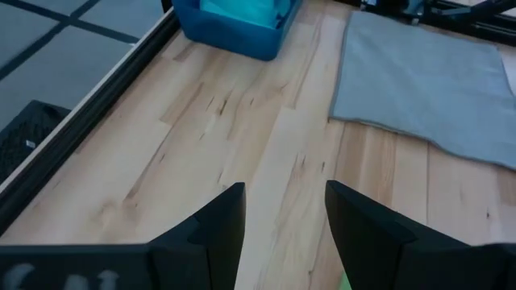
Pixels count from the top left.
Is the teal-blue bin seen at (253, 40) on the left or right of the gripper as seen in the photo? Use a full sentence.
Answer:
Relative to the end effector, the teal-blue bin seen at (253, 40) falls on the left.
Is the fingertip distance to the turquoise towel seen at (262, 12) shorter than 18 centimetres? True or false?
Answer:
false
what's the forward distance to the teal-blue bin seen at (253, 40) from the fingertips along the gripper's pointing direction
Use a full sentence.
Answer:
The fingertips would come level with the teal-blue bin seen at (253, 40) after a forward move of 350 millimetres.
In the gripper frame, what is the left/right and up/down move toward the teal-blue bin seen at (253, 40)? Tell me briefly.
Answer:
Move the gripper 22 millimetres left and 74 millimetres up.
